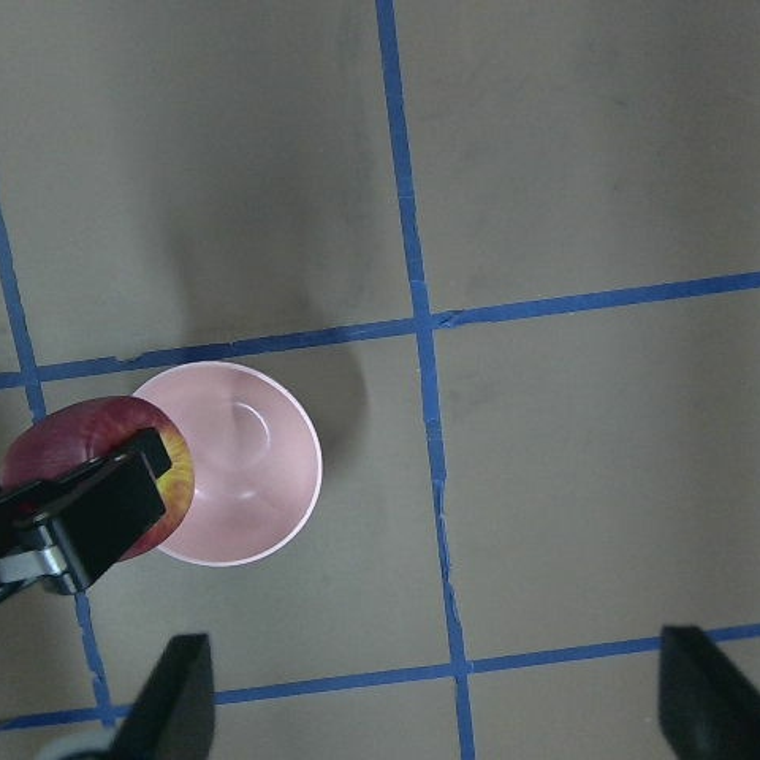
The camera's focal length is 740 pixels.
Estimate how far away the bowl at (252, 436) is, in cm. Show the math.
Real span ≈ 11.9 cm
Edge pixels: (217, 361), (250, 561)
Span in pixels = √((250 - 217)² + (561 - 361)²) = 203 px
Distance from the camera = focal length × real span / span in pixels = 740 × 11.9 / 203 = 43.4 cm
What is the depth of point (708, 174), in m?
0.431
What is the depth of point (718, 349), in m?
0.452
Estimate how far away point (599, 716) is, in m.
0.505
